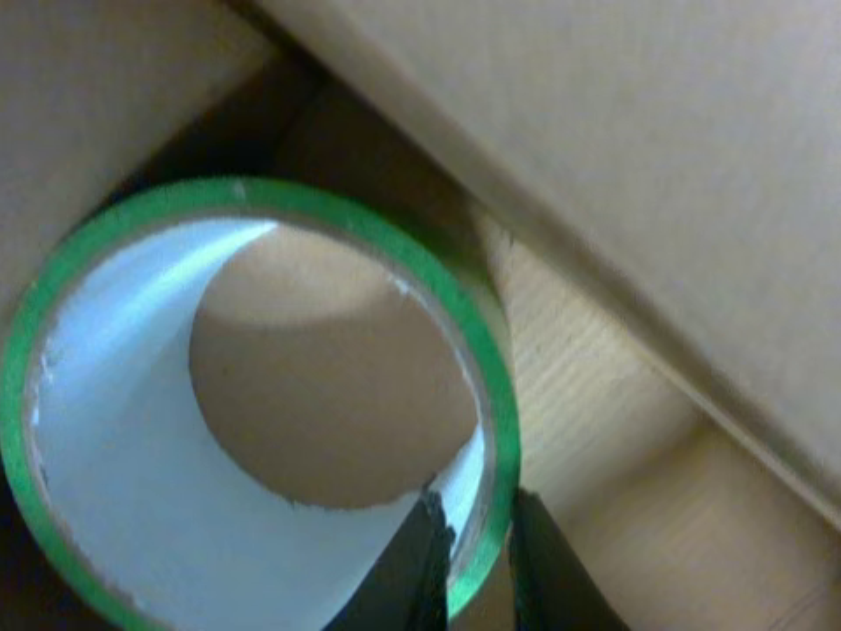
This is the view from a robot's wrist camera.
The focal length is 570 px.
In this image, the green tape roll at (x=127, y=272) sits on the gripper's left.
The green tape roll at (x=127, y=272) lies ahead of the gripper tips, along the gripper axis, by 0.02 m.
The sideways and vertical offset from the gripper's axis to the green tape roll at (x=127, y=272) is 0.06 m left and 0.04 m up.
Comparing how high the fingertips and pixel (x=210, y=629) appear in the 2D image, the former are higher.
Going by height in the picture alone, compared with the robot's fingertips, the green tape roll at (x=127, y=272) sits higher.
